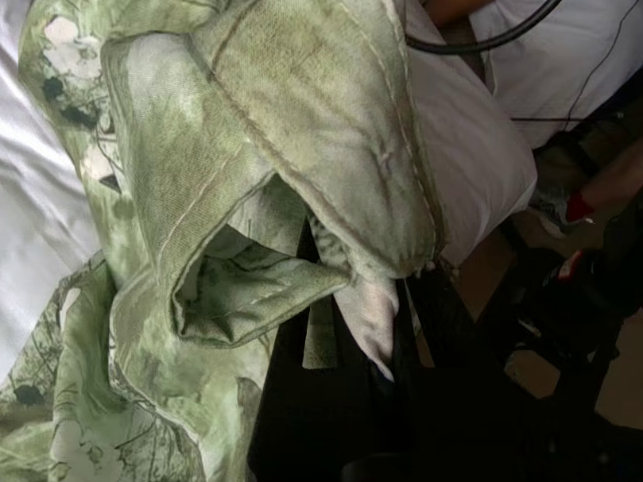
Question: What's nearer the camera in this picture, the surface at (11,325) or the surface at (486,120)? Reply in plain English.
Answer: Looking at the surface at (11,325) and the surface at (486,120), what sits nearer the lens is the surface at (11,325).

Question: What's the distance to the surface at (493,148) from the camera position? Reply in plain English.
Answer: The distance between the lens and the surface at (493,148) is 28.3 inches.

Question: The surface at (579,240) is how far from the surface at (31,139)? Reply in plain English.
Answer: The straight-line distance between the surface at (31,139) and the surface at (579,240) is 60.9 inches.

Question: Tell me how far into the scene the surface at (579,240) sits, measured from the camera. Reply in plain English.
Answer: Looking through the camera, the surface at (579,240) is about 61.9 inches away.

Question: does the surface at (489,122) exceed 60 inches in distance from the camera
Answer yes or no.
Answer: no

